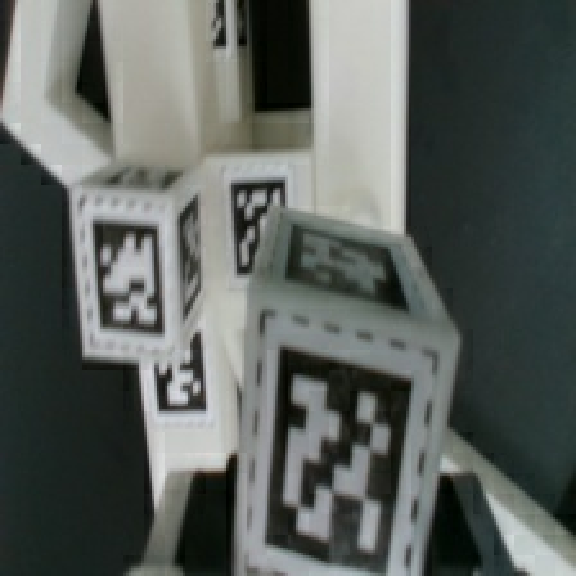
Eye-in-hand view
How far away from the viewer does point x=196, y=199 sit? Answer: about 139 mm
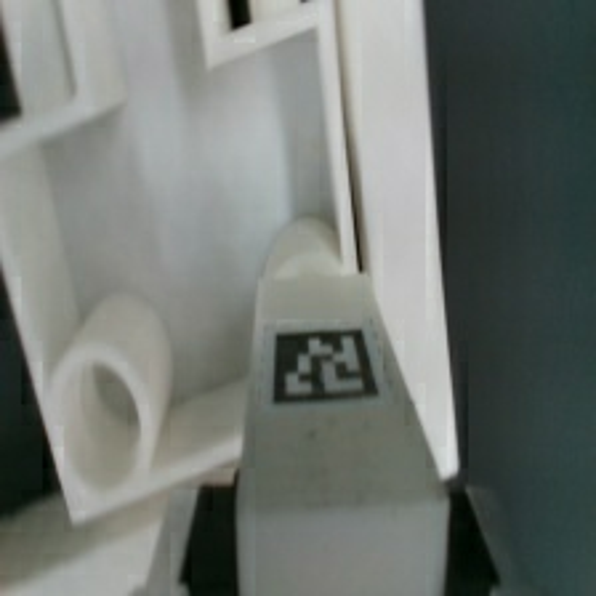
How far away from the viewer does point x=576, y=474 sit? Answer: about 178 mm
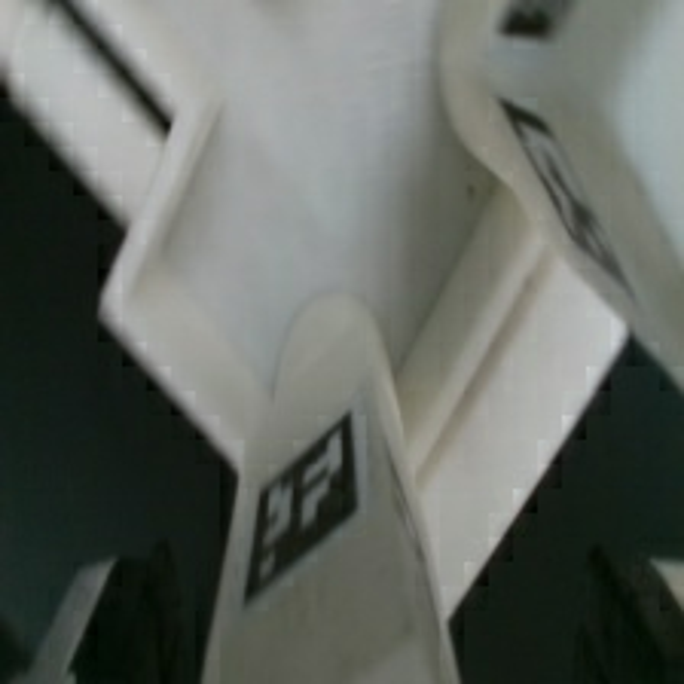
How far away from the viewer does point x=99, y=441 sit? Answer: about 142 mm
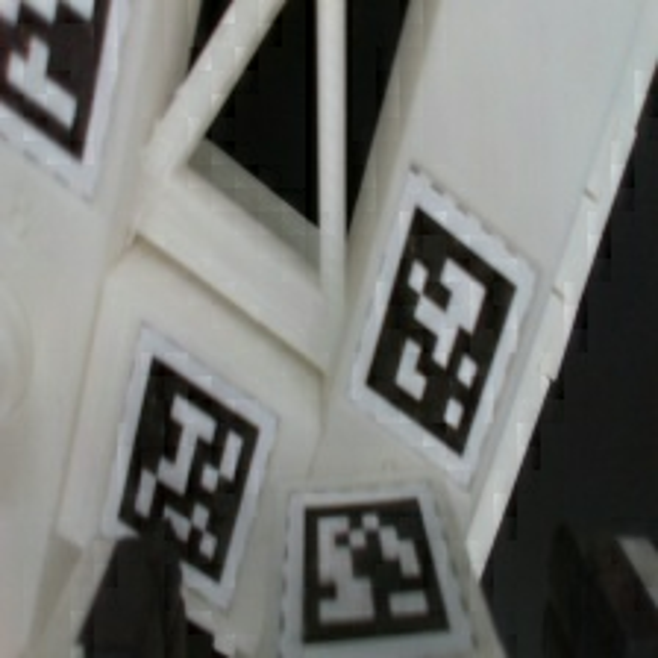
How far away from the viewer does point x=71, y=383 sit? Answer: about 86 mm
